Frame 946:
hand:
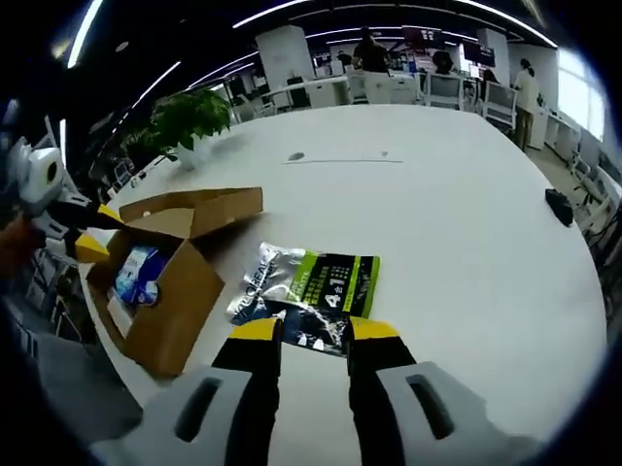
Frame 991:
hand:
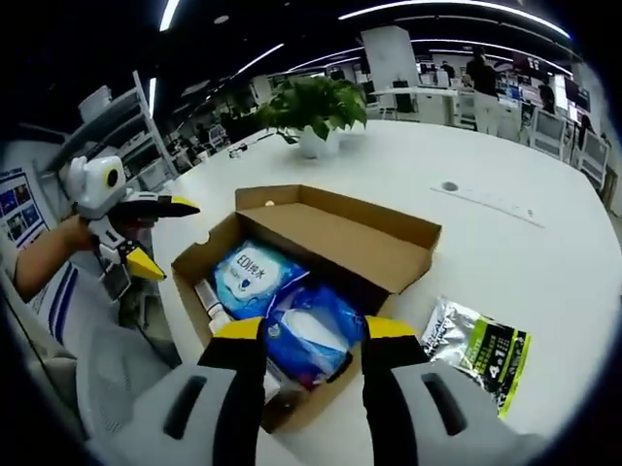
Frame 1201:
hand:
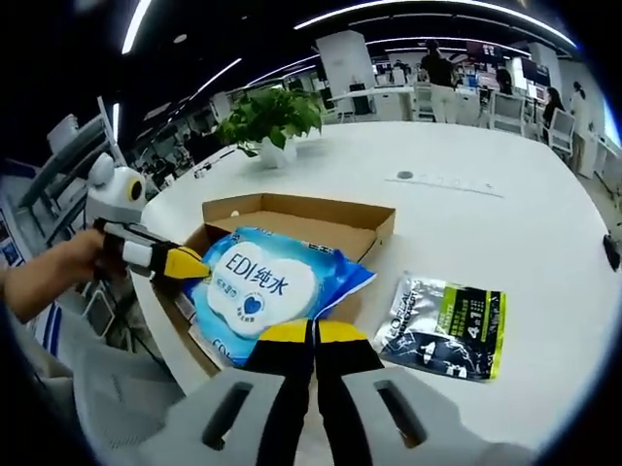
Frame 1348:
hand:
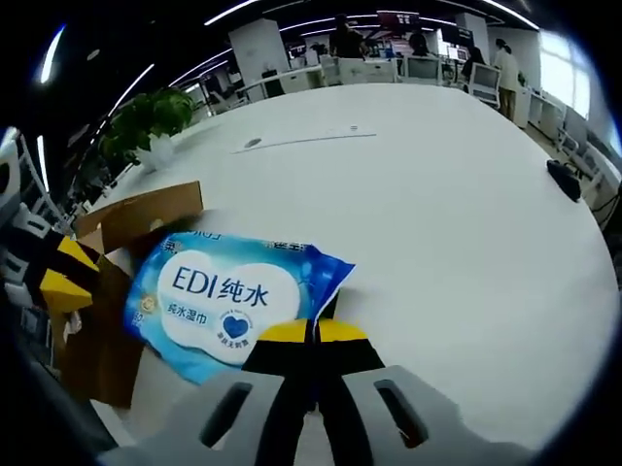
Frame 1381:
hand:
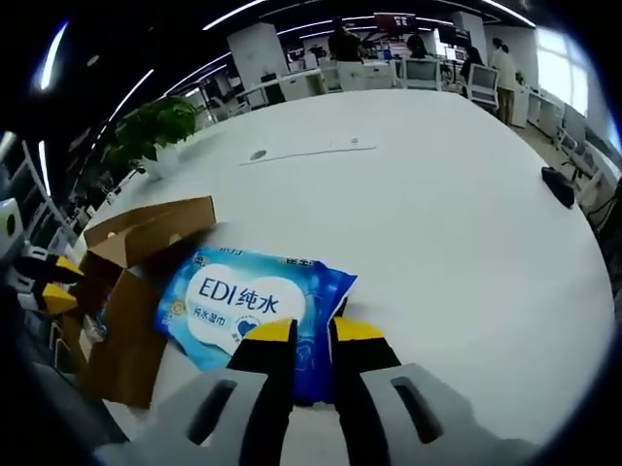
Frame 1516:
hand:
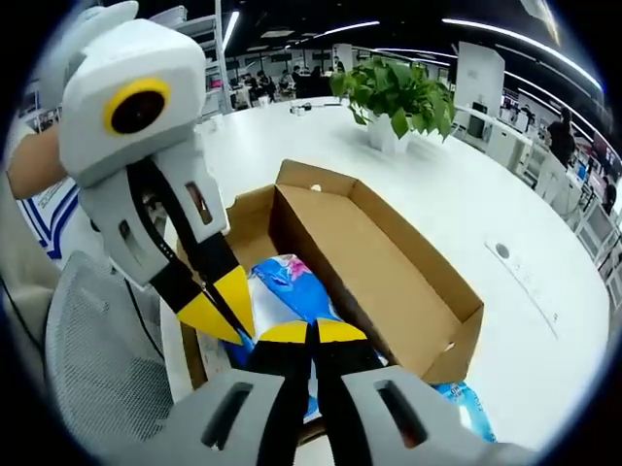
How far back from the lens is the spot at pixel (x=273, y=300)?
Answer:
5.5 inches
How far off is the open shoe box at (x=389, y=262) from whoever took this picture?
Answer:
9.4 inches
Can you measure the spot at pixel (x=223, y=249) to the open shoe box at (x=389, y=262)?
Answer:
7.8 inches
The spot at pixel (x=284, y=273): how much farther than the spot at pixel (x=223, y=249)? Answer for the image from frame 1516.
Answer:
2.0 inches
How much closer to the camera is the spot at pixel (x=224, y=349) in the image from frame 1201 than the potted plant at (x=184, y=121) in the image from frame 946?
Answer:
15.1 inches
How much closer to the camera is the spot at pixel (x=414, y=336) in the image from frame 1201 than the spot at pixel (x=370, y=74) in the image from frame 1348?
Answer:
70.4 inches
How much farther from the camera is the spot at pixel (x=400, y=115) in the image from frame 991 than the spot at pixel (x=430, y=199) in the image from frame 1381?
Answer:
134.2 inches
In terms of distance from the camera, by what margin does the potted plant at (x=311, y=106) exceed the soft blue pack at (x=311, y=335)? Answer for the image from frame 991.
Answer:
13.4 inches
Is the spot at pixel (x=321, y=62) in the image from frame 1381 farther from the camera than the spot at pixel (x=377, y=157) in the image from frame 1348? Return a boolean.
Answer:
True
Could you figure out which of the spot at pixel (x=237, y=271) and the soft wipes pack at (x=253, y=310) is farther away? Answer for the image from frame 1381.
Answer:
The spot at pixel (x=237, y=271)
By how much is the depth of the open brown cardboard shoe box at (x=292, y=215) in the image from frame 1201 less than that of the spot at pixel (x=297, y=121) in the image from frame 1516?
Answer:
18.0 inches
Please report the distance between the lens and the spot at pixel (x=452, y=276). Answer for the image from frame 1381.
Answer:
6.1 inches
